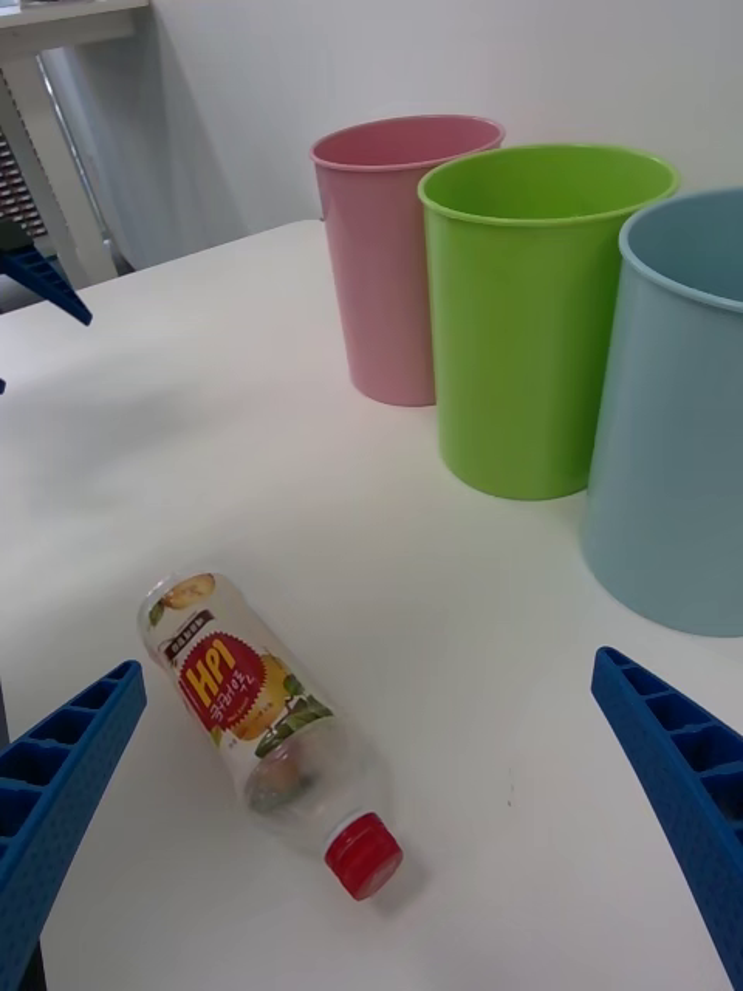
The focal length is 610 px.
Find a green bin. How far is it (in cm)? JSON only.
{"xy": [530, 315], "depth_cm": 39.4}
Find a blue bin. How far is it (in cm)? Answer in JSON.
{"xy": [683, 428], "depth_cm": 30.7}
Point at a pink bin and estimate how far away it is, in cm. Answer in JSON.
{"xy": [389, 257], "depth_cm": 51.9}
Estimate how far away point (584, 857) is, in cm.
30.4
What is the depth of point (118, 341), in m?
0.79
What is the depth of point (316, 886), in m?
0.31
